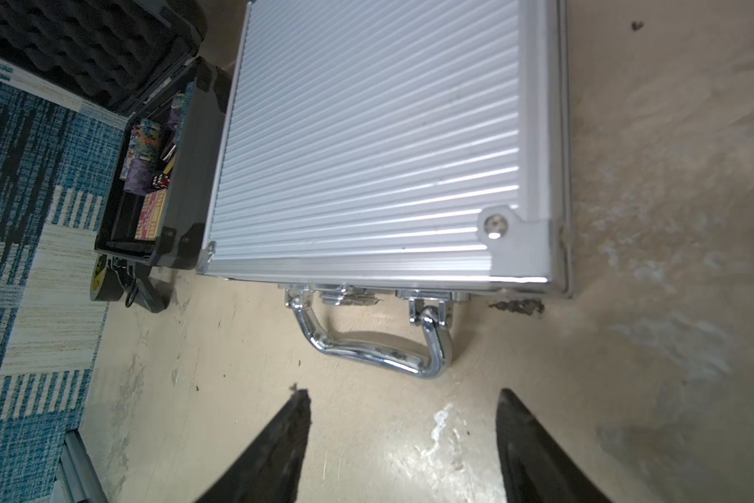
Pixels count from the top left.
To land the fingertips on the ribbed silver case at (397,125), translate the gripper zero centimetres left, eight centimetres up and six centimetres forward.
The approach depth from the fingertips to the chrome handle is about five centimetres.
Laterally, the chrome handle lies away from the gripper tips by one centimetre right.
